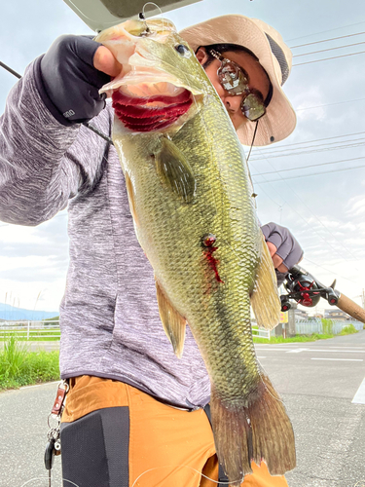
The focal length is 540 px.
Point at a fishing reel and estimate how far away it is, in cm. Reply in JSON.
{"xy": [306, 289], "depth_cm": 102.4}
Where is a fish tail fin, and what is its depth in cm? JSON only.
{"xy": [253, 433], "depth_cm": 58.0}
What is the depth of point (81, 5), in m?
0.816
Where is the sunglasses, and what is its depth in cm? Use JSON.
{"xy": [240, 87], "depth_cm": 89.2}
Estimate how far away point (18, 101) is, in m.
0.602
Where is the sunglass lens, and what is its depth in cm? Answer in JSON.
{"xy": [232, 78], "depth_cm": 88.5}
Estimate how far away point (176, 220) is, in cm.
59.9
